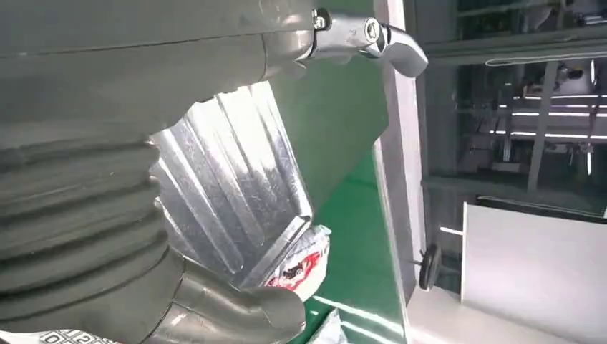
Input: Say the depth of pixel column 285, row 248.
Output: 373 millimeters
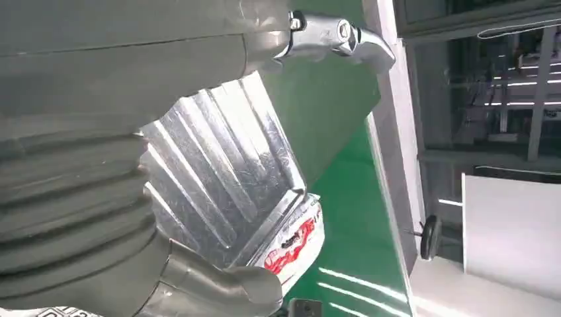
Input: Say the depth of pixel column 150, row 134.
Output: 238 millimeters
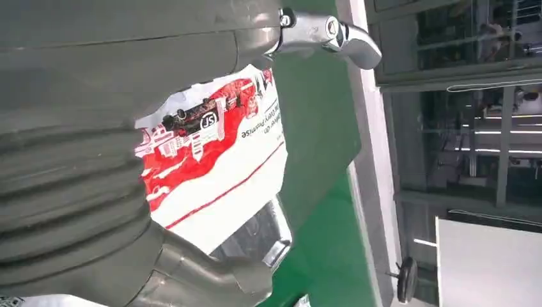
Input: Say the depth of pixel column 237, row 238.
Output: 323 millimeters
